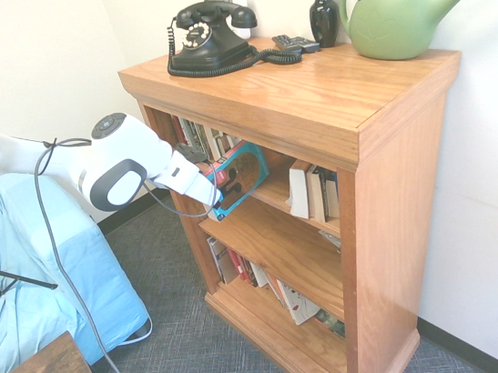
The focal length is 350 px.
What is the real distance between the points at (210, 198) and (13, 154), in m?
0.350
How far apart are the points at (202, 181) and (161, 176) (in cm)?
8.1
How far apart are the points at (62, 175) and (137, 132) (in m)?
0.184
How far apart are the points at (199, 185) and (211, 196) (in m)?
0.040
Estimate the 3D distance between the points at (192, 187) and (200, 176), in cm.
2.9
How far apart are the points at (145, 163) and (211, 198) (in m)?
0.153
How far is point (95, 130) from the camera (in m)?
0.630
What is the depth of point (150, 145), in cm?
66.4
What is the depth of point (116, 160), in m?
0.630
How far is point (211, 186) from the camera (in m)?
0.732
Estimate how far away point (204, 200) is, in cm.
72.8
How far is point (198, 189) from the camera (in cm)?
71.4
